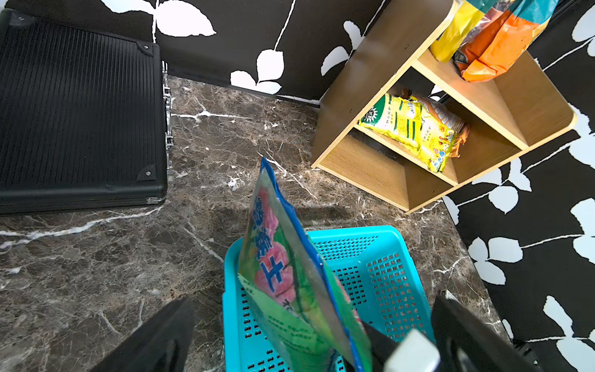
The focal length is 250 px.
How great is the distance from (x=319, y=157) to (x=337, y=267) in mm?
226

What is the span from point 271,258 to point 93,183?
26.6 cm

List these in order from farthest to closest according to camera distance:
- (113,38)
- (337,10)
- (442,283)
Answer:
(442,283) → (337,10) → (113,38)

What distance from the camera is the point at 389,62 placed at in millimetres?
414

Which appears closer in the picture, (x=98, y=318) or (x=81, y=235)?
(x=98, y=318)

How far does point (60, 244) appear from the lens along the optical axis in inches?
13.58

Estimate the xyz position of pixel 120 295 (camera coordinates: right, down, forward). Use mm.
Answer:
(-228, 132, 350)

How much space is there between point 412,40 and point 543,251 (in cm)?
70.4

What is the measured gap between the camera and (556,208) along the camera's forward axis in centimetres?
63.4

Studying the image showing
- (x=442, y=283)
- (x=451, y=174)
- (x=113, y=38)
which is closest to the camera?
(x=113, y=38)

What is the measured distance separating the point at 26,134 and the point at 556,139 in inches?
42.70

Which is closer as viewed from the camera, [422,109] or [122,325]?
[122,325]

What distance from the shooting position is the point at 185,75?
0.55 metres

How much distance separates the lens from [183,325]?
0.09 meters

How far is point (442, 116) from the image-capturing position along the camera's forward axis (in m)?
0.55

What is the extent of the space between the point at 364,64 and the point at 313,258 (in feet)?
1.51

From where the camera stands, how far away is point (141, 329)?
0.08 metres

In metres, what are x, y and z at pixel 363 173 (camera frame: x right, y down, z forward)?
(0.179, -0.033, 0.658)

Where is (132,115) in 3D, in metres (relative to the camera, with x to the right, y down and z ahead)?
(-0.254, -0.104, 0.397)

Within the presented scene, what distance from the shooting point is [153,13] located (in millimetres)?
458

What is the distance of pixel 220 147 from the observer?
513 millimetres

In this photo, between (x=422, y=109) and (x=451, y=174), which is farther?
(x=451, y=174)

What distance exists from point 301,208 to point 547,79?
0.55m
